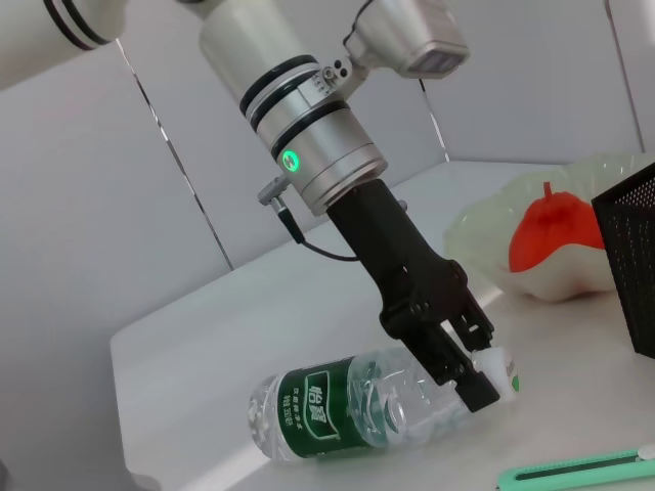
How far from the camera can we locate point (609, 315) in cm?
45.5

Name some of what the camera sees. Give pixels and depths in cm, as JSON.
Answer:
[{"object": "orange", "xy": [550, 229], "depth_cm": 49.1}, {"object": "bottle", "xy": [352, 407], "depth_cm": 38.2}, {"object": "pale fruit plate", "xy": [490, 227], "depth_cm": 59.6}]

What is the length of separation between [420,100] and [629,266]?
27.36 inches

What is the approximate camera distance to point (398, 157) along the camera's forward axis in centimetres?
102.2

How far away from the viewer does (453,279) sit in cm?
35.0

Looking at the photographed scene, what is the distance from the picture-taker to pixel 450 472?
370 mm

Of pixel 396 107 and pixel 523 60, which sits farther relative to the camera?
pixel 396 107

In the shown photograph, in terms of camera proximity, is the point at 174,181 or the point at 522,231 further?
the point at 174,181

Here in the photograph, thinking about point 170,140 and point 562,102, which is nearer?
point 562,102

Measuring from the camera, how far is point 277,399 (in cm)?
41.5

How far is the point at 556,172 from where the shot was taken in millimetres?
611

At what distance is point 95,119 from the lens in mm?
853

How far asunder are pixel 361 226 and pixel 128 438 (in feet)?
1.171

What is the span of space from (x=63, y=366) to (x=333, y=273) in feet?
1.428

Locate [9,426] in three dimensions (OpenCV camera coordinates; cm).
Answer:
(-46.3, 25.6, 89.2)

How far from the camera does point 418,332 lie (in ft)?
1.117

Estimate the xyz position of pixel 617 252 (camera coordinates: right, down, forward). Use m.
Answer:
(0.169, 0.003, 0.372)

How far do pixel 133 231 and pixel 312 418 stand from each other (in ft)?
1.935
